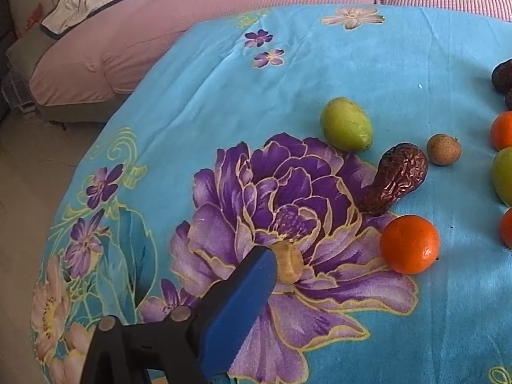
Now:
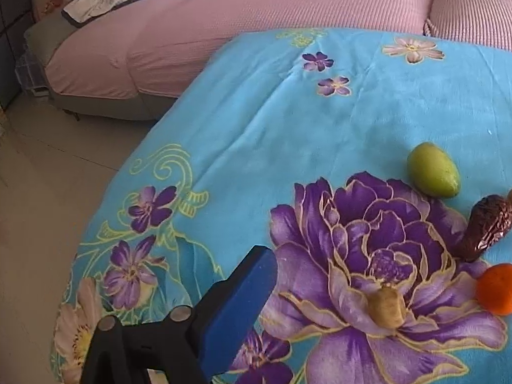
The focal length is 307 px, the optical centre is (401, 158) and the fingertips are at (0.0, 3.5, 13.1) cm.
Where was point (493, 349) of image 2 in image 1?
[399, 313]
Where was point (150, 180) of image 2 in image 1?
[103, 162]
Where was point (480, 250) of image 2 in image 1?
[384, 202]
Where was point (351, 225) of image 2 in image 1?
[261, 183]
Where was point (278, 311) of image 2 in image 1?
[193, 268]
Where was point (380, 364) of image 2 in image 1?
[276, 322]
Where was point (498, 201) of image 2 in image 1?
[405, 149]
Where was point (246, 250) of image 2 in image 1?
[171, 213]
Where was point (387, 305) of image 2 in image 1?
[278, 258]
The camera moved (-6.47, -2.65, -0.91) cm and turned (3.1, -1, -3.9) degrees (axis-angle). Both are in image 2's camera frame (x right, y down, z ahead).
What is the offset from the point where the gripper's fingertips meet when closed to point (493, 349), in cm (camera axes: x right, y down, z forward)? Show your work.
In image 1: (399, 313)
Lens distortion: too large to triangulate
Depth ≈ 16.6 cm
Right of the camera ≈ 6.0 cm
Down from the camera ≈ 12.5 cm
From the fingertips = (right, down, depth) - fingertips = (6.0, 12.5, 16.6) - (0.0, 3.5, 13.1) = (6.0, 9.0, 3.5) cm
If I closed now, would that point be between the fingertips? no
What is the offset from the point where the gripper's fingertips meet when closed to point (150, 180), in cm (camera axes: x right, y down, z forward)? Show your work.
In image 1: (103, 162)
Lens distortion: too large to triangulate
Depth ≈ 21.8 cm
Right of the camera ≈ -23.9 cm
Down from the camera ≈ 2.0 cm
From the fingertips = (right, down, depth) - fingertips = (-23.9, 2.0, 21.8) - (0.0, 3.5, 13.1) = (-23.9, -1.5, 8.7) cm
If I closed now, would that point be between the fingertips? no
